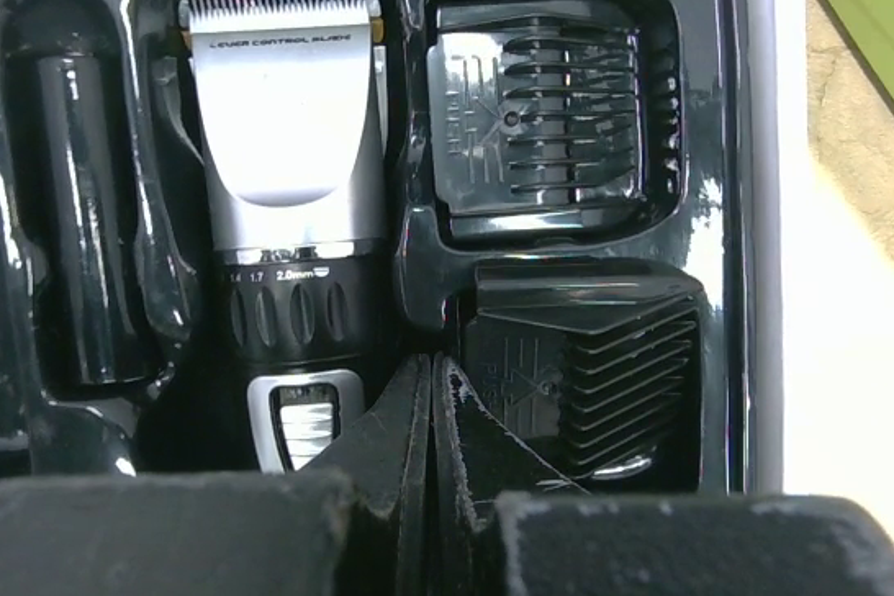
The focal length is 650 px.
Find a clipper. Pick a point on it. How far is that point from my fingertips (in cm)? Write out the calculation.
Where the fingertips would meet: pixel (432, 369), depth ~ 14.9 cm
Clipper: pixel (288, 53), depth ~ 13.5 cm
Forward = object depth - fingertip depth = 13.5 - 14.9 = -1.4 cm
Right of the fingertips ~ -3.0 cm
Down from the fingertips ~ -6.8 cm
Straight-line distance = sqrt(forward**2 + right**2 + down**2) = sqrt((-1.4)**2 + (-3.0)**2 + (-6.8)**2) = 7.6 cm
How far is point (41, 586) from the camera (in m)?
0.030
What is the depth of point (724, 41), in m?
0.125
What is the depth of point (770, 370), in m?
0.130
